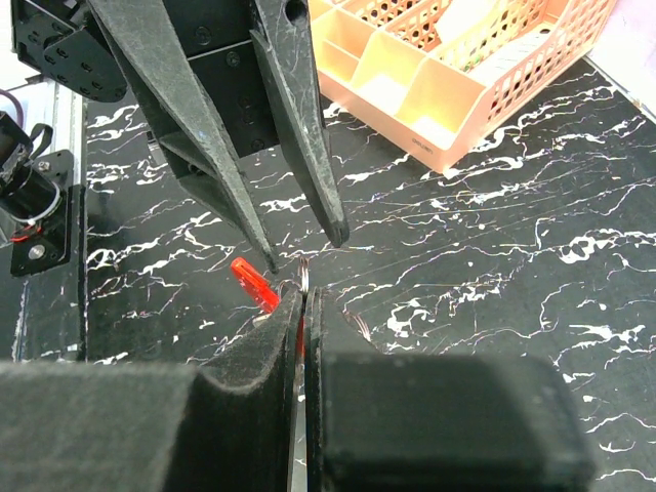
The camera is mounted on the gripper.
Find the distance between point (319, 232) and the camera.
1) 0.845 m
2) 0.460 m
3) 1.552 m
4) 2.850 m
2) 0.460 m
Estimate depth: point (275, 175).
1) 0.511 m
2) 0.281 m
1) 0.511 m
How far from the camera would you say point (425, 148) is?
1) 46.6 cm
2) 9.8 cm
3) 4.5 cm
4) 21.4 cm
1) 46.6 cm
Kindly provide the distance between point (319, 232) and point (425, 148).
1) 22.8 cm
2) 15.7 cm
2) 15.7 cm
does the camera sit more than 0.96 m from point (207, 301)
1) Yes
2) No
2) No
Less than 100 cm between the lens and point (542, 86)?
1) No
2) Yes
2) Yes
